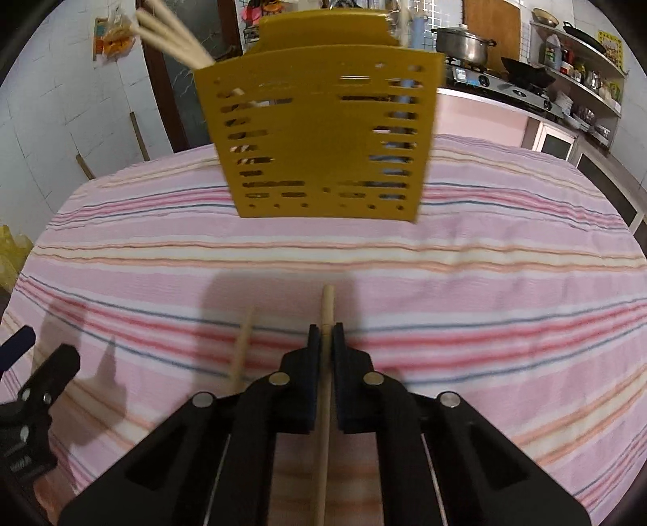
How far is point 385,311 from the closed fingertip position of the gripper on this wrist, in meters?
0.04

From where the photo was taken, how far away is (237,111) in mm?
130

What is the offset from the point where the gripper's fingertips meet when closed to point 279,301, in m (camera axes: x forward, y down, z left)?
(0.017, -0.015, 0.028)

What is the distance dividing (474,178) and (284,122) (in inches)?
7.76

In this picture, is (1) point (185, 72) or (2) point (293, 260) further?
(1) point (185, 72)

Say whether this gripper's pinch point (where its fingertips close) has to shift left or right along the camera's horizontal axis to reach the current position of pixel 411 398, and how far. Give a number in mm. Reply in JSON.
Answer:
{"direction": "right", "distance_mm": 24}

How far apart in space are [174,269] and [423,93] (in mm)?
209

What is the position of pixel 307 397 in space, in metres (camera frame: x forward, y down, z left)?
(0.068, 0.040, 0.005)

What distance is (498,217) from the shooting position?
0.18 m

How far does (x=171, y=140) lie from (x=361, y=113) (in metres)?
1.77

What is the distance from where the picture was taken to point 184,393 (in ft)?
0.36

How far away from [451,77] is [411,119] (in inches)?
37.30

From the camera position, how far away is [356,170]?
0.16 metres

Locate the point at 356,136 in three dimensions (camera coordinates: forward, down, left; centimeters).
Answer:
(14.2, -8.1, -2.0)

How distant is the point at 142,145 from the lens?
4.111ft

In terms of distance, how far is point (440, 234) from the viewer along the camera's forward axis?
0.17 meters

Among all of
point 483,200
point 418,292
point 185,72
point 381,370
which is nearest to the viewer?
point 381,370

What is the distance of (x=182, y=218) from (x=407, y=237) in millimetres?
199

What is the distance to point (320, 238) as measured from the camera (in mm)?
179

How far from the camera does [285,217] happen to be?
0.20 meters

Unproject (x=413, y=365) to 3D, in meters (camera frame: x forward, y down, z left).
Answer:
(0.114, 0.051, -0.045)

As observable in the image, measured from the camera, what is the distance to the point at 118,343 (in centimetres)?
12.8

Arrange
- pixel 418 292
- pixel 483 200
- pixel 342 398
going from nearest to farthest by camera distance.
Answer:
1. pixel 342 398
2. pixel 418 292
3. pixel 483 200

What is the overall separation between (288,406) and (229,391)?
66 millimetres

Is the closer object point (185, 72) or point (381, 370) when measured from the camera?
point (381, 370)

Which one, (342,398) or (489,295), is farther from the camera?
(489,295)

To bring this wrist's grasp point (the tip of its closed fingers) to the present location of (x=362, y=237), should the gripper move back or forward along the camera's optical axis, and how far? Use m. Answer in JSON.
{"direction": "forward", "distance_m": 0.048}
